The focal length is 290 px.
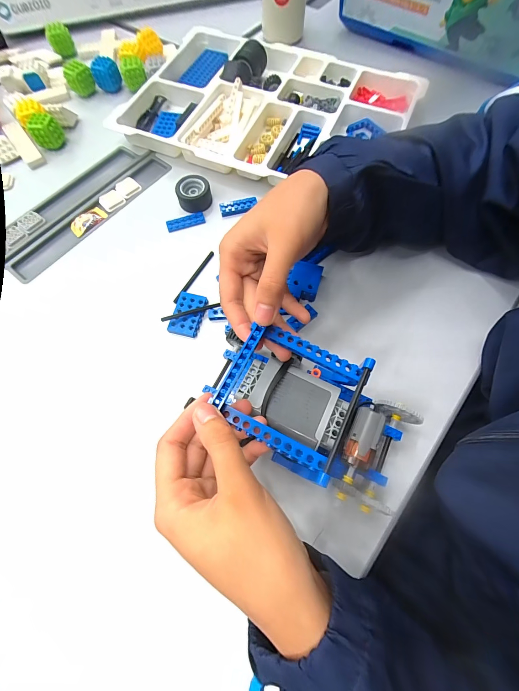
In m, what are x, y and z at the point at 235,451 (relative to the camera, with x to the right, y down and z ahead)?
(-0.014, 0.059, 0.161)

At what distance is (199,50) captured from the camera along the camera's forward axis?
467 mm

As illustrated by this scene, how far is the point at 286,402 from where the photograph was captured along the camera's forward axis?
230 millimetres

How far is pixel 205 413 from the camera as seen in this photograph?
0.590 feet

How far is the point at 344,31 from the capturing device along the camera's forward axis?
1.621 ft

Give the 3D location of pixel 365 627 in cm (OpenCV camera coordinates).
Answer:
(5.6, 14.9, 15.2)

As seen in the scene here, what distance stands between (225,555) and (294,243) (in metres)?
0.185

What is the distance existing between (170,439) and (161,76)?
518 millimetres

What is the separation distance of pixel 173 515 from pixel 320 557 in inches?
3.78

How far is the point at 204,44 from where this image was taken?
0.470 m

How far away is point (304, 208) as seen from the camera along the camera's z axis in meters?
0.198

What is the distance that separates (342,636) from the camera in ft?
0.454

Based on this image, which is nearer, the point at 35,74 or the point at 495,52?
the point at 495,52

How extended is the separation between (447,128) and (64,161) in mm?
487

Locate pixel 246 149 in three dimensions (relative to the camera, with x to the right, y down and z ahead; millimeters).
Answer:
(-17, -263, 385)

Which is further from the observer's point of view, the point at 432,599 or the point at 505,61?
the point at 505,61

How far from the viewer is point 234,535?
14.5cm

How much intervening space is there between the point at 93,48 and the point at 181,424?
68.8cm

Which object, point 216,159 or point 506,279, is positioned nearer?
point 506,279

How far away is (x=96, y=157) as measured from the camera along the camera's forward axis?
42.1cm

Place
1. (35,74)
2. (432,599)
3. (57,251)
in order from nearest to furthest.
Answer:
(432,599) → (57,251) → (35,74)

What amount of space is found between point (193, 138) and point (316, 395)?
14.89 inches

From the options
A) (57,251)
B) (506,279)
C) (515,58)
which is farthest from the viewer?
(515,58)
